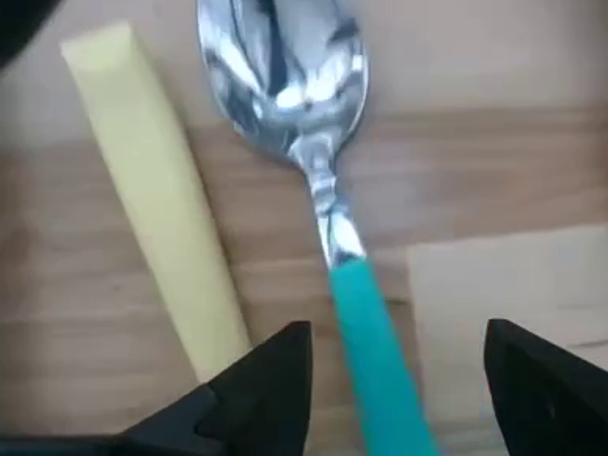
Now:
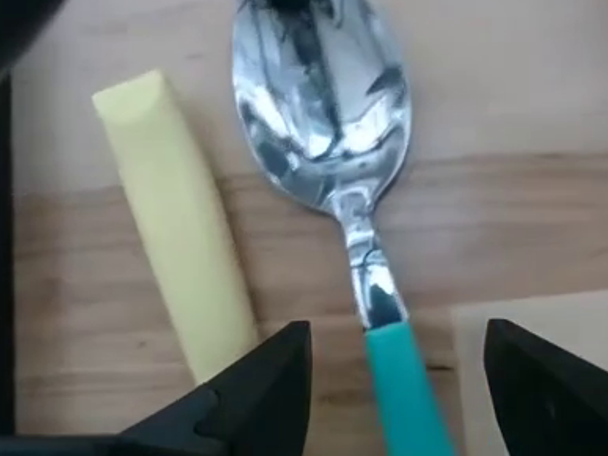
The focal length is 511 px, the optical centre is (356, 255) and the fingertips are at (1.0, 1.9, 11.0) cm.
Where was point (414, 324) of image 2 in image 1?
[374, 267]
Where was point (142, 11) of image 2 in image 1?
out of view
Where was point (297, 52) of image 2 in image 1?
[261, 4]
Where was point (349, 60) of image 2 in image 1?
[311, 16]
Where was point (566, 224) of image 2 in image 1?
[506, 172]
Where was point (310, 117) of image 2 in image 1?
[273, 67]
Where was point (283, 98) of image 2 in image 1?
[247, 48]
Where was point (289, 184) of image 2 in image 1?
[255, 134]
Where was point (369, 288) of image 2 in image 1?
[334, 235]
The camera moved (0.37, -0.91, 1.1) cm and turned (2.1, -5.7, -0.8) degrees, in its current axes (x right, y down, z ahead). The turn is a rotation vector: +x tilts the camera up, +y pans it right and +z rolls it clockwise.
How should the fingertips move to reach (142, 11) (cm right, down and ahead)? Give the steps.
In image 1: out of view, so can't triangulate
Estimated depth ≈ 13.6 cm
Right of the camera = (x - centre x) · depth / focal length = (142 - 356) · 13.6 / 511 = -5.7 cm
Down from the camera = (y - centre y) · depth / focal length = (11 - 255) · 13.6 / 511 = -6.5 cm
From the fingertips = (right, down, depth) - fingertips = (-5.7, -6.5, 13.6) - (1.0, 1.9, 11.0) = (-6.7, -8.4, 2.6) cm
Between the fingers? no
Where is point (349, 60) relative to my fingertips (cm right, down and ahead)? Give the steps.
In image 1: (311, 16)
Lens distortion: small
Corrected for the turn = (311, 16) rotated by (-2.1, 5.7, 0.8) degrees = (365, 39)
Disparity in y = 39 - 60 = -21 px
Pixels from centre = 39 - 255 = -216 px
Depth = (focal length · move down - pixels from centre · move ahead) / disparity = (511 · (-0.91) - (-216) · 1.1) / (-21) = (-465.01 - (-237.6)) / (-21) = -227.41 / (-21) = 10.8 cm
Right of the camera = (x - centre x) · depth / focal length = (349 - 356) · 10.8 / 511 = -0.1 cm
Down from the camera = (y - centre y) · depth / focal length = (60 - 255) · 10.8 / 511 = -4.1 cm
From the fingertips = (right, down, depth) - fingertips = (-0.1, -4.1, 10.8) - (1.0, 1.9, 11.0) = (-1.1, -6.0, -0.2) cm
Between the fingers? no
